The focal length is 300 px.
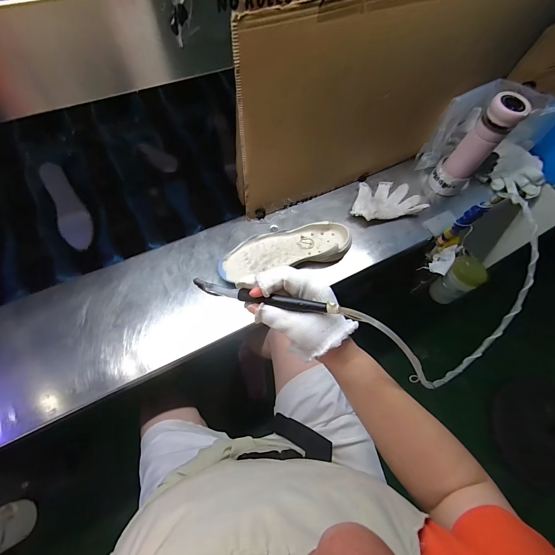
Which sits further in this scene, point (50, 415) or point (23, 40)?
point (23, 40)

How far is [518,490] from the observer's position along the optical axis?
1272 millimetres

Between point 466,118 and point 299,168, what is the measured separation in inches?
16.08

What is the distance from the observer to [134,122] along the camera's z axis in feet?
2.775

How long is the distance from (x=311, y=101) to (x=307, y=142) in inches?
2.99

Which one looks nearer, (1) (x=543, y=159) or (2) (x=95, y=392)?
(2) (x=95, y=392)

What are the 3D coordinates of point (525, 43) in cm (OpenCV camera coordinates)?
(51.7, -48.8, 63.0)

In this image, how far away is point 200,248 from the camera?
645 mm

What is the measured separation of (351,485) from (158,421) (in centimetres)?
54.4

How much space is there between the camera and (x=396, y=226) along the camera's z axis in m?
0.739

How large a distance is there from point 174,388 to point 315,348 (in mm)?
668

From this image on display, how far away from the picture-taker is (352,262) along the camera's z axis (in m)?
0.664

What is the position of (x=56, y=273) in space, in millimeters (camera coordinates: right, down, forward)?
(-474, -8, 648)

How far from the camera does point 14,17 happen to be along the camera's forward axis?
0.565 metres

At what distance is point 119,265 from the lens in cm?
61.5

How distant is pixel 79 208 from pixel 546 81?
1.085 metres

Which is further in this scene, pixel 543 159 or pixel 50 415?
pixel 543 159

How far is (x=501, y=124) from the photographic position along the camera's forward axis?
1.935ft

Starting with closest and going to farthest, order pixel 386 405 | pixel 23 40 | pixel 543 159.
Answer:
pixel 386 405 → pixel 23 40 → pixel 543 159

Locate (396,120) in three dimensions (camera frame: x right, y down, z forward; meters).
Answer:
(0.254, -0.335, 0.643)

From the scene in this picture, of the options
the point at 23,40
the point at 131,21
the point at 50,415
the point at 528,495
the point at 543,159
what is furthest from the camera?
the point at 528,495

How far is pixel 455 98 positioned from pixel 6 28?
879 millimetres

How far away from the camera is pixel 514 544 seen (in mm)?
218
